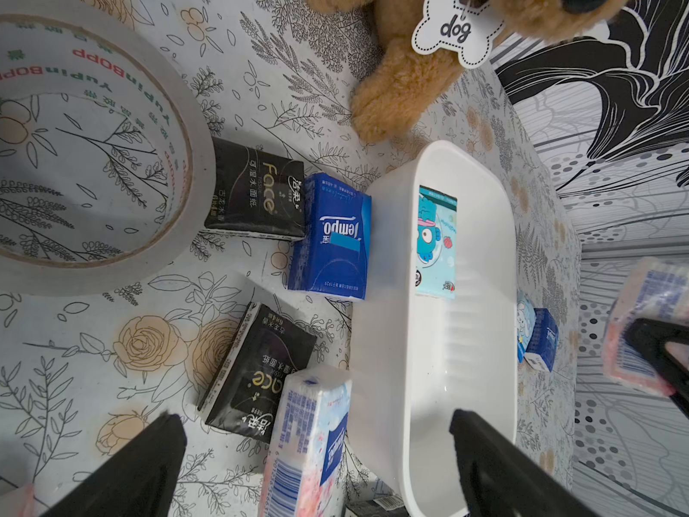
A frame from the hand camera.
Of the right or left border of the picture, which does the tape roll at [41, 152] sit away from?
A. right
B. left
A

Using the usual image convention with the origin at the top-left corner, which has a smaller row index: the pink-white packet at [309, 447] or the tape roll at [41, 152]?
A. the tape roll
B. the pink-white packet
A

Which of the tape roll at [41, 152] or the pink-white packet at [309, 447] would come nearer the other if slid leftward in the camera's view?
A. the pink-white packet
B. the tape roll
A

